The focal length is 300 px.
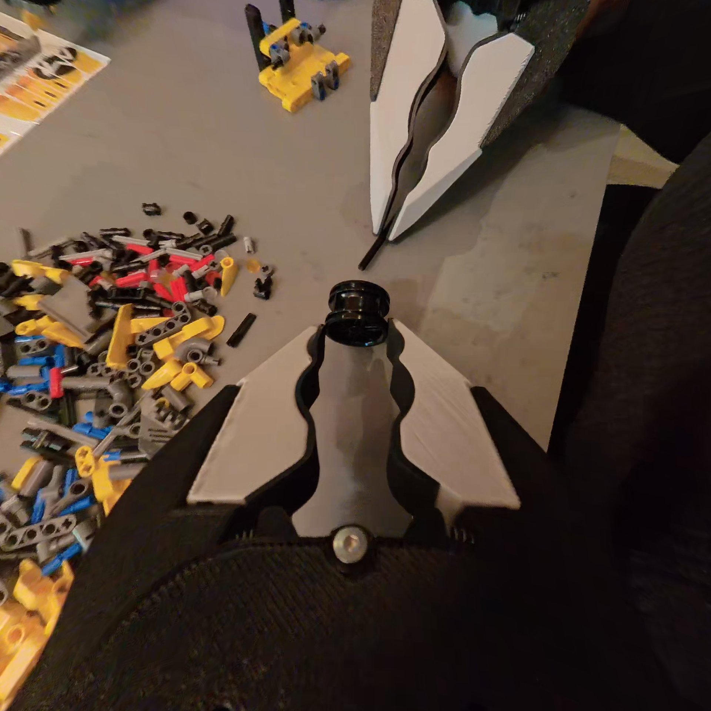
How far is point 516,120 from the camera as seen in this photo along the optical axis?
9.01 inches

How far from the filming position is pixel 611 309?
17.1cm

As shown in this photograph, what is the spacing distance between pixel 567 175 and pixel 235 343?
0.26m

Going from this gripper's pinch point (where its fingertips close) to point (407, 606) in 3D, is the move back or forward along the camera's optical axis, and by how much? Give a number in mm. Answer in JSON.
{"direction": "back", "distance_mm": 108}

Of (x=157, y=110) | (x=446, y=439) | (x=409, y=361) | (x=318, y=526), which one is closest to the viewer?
(x=446, y=439)

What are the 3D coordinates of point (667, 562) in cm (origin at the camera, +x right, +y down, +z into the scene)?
(12.0, 7.9, 11.5)

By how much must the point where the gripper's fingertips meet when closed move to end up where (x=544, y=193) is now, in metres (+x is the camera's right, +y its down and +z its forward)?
(0.132, -0.099, 0.056)

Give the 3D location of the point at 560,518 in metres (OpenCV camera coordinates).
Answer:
(0.041, 0.033, 0.060)

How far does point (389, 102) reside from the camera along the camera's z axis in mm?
152

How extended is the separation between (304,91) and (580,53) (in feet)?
0.65

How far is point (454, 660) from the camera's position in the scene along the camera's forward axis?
1.58 inches

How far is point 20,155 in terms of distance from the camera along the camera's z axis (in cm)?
20.9

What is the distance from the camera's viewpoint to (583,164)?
0.22m

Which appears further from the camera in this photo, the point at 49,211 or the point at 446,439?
the point at 49,211

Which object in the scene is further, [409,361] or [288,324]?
[288,324]

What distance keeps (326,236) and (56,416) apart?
181 mm

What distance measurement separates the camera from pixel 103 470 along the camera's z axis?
146mm

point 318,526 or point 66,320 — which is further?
point 66,320

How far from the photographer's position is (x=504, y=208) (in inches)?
8.07

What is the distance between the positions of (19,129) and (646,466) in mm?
435

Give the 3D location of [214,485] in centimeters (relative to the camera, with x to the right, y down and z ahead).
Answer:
(-3.1, 2.9, 6.5)

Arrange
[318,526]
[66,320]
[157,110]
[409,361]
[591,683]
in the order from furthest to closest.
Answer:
[157,110] → [66,320] → [318,526] → [409,361] → [591,683]

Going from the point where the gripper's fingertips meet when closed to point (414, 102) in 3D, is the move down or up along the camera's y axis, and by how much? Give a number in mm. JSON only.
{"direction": "up", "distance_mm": 113}

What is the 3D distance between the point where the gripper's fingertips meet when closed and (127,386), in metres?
0.13

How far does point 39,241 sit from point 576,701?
0.979 feet

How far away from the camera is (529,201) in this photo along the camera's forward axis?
20.7 cm

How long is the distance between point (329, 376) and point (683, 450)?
0.16 m
